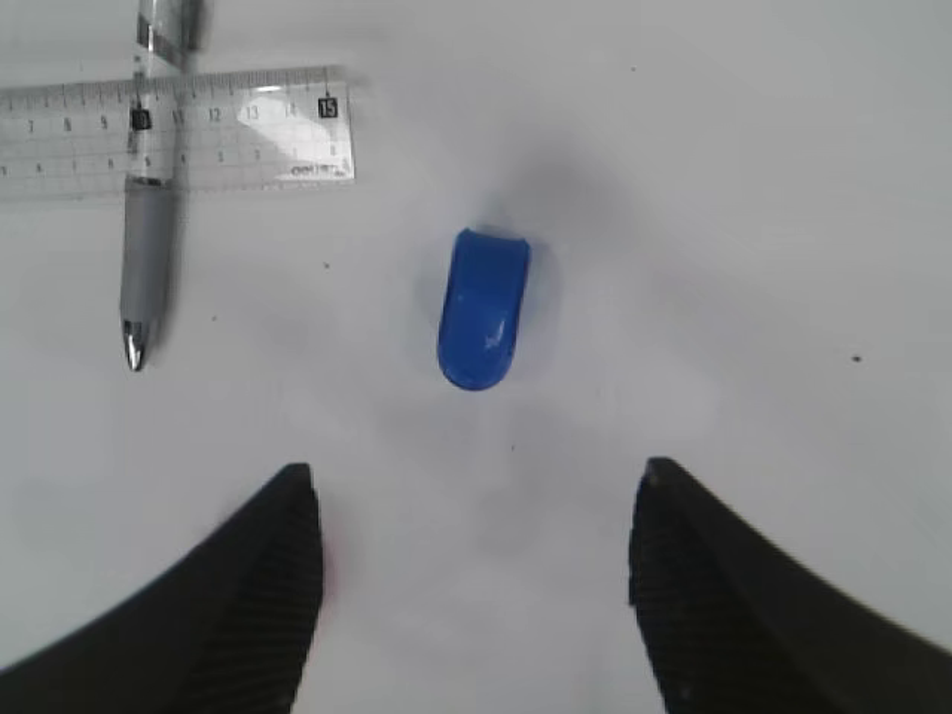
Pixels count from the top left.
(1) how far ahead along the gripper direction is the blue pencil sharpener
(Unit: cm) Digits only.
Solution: 6.3
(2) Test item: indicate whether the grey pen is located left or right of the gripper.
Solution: left
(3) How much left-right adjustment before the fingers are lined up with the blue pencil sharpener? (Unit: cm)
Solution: right 0.4
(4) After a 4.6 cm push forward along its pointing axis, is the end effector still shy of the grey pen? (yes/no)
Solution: yes
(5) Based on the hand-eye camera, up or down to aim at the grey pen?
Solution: up
